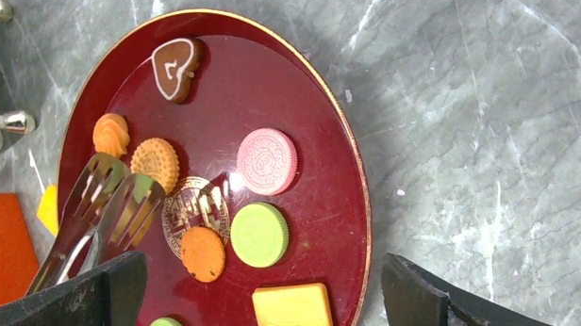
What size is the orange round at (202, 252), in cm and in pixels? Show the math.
True size ≈ 4.2 cm
Opposite edges: (202, 226), (202, 281)
Size in pixels = 281 - 226 = 55 px
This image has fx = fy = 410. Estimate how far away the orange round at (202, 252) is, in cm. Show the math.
Depth = focal length · true size / size in pixels = 410 · 4.2 / 55 = 31.3 cm
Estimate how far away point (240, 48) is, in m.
0.29
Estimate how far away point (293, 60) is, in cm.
25.7
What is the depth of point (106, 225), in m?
0.30
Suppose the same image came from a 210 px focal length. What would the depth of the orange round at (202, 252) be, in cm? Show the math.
Depth = focal length · true size / size in pixels = 210 · 4.2 / 55 = 16.0 cm
